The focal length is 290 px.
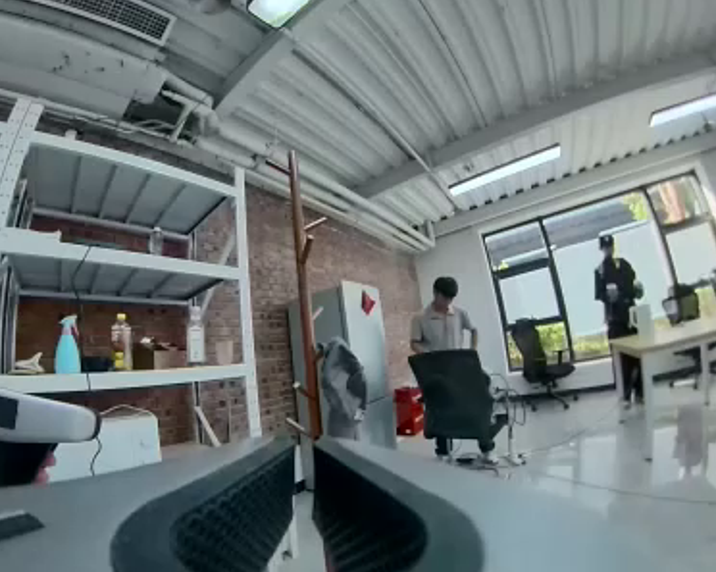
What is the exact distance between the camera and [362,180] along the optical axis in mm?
3238

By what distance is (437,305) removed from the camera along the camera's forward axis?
7.747 feet

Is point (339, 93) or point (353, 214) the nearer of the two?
point (339, 93)

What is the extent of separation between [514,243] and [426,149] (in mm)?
2276

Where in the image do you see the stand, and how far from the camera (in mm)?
[301,272], 827 mm

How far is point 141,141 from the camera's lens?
1.465 metres

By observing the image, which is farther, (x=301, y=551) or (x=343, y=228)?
(x=343, y=228)

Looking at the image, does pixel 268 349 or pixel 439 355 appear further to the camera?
pixel 268 349

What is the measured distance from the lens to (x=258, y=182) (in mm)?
2383

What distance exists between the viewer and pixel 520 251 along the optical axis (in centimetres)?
418.4

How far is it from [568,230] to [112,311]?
5.132 m

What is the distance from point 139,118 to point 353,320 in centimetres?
200.0

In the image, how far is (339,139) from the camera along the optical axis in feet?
8.273

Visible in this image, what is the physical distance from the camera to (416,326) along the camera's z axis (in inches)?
97.15

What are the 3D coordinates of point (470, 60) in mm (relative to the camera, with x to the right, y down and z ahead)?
(888, -1653, 1850)

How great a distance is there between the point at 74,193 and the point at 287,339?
1.717 metres

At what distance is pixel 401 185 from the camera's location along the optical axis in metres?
3.086

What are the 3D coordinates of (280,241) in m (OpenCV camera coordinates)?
(-0.665, -0.389, 2.433)
